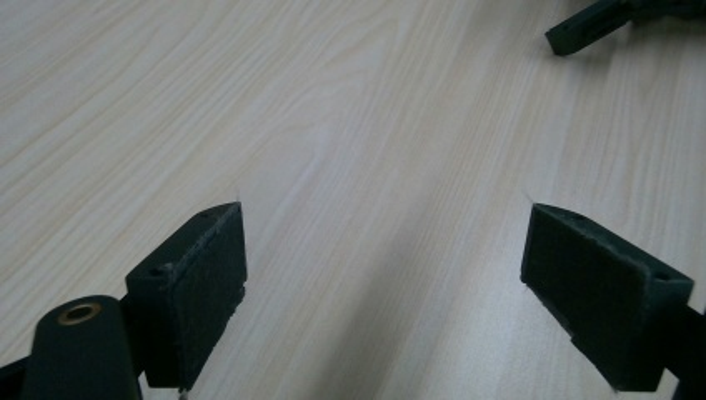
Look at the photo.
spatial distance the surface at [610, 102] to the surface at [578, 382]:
17.2 cm.
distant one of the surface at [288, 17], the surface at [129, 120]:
The surface at [288, 17].
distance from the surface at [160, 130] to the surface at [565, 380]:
23.4 cm.
